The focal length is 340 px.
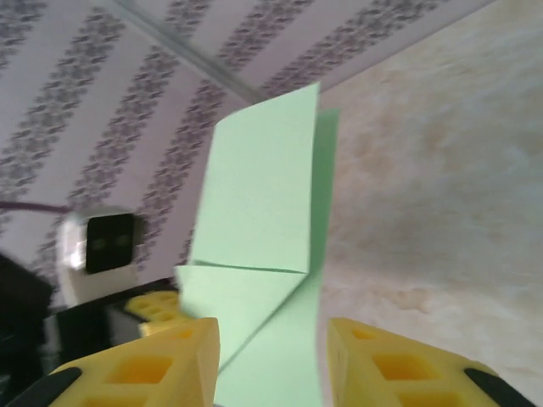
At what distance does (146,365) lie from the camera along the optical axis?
0.233ft

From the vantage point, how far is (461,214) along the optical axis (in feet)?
1.16

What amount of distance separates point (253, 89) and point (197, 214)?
1.149 ft

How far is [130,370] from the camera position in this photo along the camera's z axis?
7.0 centimetres

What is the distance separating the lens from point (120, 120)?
72.4 centimetres

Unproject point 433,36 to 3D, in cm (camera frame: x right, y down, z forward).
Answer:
(25.7, -27.3, 52.6)

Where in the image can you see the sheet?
(264, 187)

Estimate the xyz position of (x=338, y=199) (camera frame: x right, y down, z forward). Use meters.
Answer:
(0.109, -0.012, 0.543)

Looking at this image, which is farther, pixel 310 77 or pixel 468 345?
pixel 310 77

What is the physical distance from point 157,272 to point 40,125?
0.38 m

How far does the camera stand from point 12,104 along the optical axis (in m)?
0.63

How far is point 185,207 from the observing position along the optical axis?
793 millimetres

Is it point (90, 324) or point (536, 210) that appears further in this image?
point (536, 210)

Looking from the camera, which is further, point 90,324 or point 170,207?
point 170,207

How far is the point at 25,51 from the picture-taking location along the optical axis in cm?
63.9

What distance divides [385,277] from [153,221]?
54.2 cm

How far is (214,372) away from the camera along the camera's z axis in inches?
3.48

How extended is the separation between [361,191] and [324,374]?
0.854 ft
